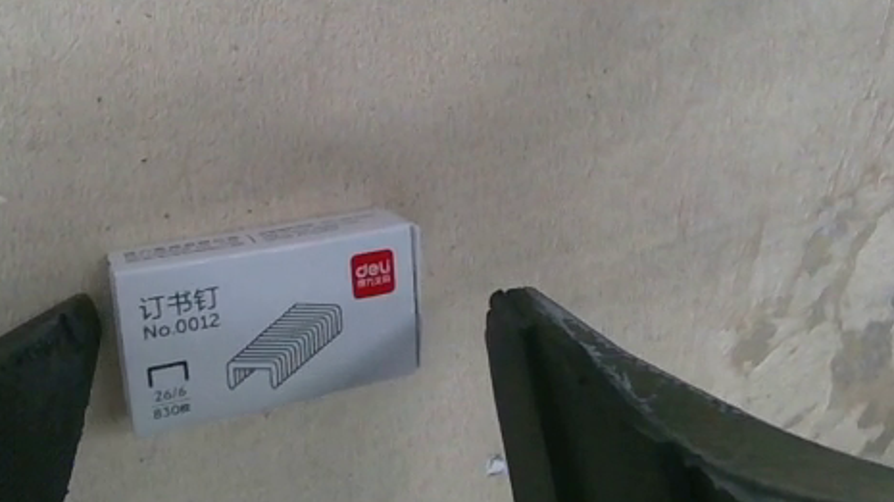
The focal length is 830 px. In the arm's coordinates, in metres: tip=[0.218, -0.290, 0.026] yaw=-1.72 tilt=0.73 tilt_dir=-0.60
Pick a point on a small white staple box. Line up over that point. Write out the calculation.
Small white staple box: at (266, 314)
Spot straight below the gripper: (305, 306)
Error right in the image ~ -0.007 m
Error up in the image ~ 0.000 m
Image right, in the arm's axes = (cos(yaw), sin(yaw)) = (cos(-1.72), sin(-1.72)) = (-0.149, -0.989)
Image up, in the arm's axes = (-sin(yaw), cos(yaw)) = (0.989, -0.149)
Move = error right * image right + error up * image up = -0.007 * (-0.149, -0.989) + 0.000 * (0.989, -0.149) = (0.001, 0.007) m
Target = tip + move = (0.218, -0.290) + (0.001, 0.007) = (0.219, -0.283) m
Length of the move = sqrt(0.001**2 + 0.007**2) = 0.007 m
Lined up before the move (within 0.02 m)? 0.007 < 0.02, so yes
